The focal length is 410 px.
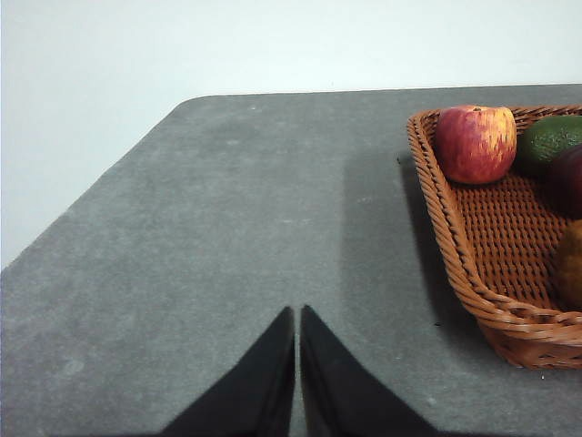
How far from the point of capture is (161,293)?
30.3 cm

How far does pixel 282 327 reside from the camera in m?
0.106

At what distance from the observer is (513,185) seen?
0.382 m

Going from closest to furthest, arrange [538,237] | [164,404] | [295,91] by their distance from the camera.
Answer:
[164,404], [538,237], [295,91]

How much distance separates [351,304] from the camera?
284 mm

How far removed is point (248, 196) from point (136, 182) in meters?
0.136

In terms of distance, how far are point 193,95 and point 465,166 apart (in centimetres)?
52.2

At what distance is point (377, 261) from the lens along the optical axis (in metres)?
0.320

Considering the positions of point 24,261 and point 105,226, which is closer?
point 24,261

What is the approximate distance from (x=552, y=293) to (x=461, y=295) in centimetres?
10.1

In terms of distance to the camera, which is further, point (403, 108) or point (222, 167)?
point (403, 108)

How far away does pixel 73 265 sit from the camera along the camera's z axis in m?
0.338

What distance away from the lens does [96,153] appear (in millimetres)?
802

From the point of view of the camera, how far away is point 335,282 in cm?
30.3

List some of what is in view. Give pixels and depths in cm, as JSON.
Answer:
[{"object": "basket", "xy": [496, 274], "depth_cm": 28.7}]

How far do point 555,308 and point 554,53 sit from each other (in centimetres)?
56.4

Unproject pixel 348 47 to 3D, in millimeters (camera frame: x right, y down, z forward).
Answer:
(82, -276, 668)

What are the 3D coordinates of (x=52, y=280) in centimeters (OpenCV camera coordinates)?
(-19.0, 4.8, 32.2)
